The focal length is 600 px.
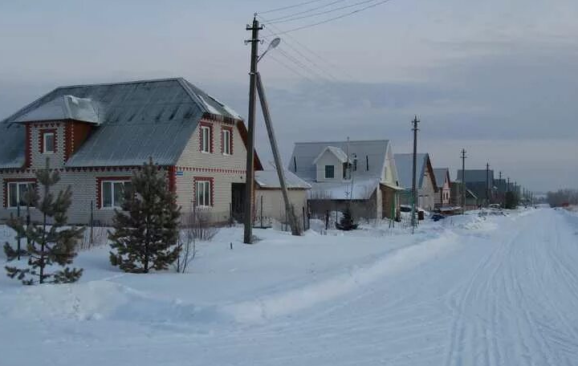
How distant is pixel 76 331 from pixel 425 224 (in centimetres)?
3634

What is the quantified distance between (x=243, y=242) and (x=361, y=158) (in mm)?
33249

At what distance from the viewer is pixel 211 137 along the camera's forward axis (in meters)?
28.6

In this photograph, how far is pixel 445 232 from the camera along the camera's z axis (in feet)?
93.9

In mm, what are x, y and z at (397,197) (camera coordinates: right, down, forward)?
(9373, 1212, 52073)

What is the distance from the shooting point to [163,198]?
13358 millimetres

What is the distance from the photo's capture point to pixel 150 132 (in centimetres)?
2738

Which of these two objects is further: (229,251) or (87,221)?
(87,221)

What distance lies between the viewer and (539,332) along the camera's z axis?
859 centimetres

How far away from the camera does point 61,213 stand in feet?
35.9

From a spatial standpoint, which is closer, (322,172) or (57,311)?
(57,311)

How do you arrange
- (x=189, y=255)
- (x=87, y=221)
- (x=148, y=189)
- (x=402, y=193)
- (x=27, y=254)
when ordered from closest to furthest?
(x=27, y=254) → (x=148, y=189) → (x=189, y=255) → (x=87, y=221) → (x=402, y=193)

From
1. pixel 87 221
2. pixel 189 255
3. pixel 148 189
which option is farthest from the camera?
pixel 87 221

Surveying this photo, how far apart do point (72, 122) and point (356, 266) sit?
58.9 feet

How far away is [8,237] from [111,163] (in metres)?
7.96

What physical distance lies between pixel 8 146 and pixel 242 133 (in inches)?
455

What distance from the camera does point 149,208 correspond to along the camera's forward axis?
518 inches

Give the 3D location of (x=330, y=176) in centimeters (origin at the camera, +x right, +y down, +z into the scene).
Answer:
(342, -56, 4996)

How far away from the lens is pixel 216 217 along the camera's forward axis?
28.5 m

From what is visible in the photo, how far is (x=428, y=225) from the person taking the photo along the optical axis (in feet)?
134

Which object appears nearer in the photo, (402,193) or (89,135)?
(89,135)

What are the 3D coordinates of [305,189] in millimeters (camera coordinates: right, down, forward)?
(1007, 369, 36910)

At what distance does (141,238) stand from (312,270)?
4.02m
